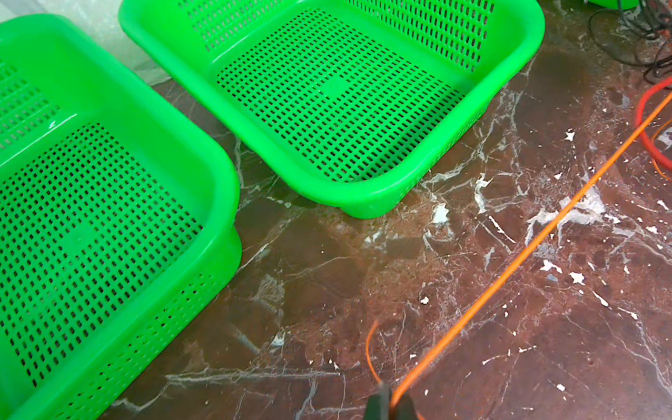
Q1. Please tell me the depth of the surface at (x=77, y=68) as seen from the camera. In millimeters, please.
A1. roughly 424 millimeters

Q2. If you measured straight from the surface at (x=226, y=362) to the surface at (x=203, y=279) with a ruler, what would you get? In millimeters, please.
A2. roughly 70 millimeters

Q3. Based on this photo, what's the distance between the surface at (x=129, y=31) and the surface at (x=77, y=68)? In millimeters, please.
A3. roughly 98 millimeters

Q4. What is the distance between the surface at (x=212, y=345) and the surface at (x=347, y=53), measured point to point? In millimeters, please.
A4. roughly 330 millimeters

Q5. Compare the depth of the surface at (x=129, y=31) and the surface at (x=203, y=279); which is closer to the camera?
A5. the surface at (x=203, y=279)

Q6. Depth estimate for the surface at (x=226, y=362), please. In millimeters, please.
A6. roughly 301 millimeters

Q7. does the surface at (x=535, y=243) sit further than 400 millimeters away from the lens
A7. no

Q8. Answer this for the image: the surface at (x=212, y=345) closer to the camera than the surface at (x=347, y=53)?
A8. yes

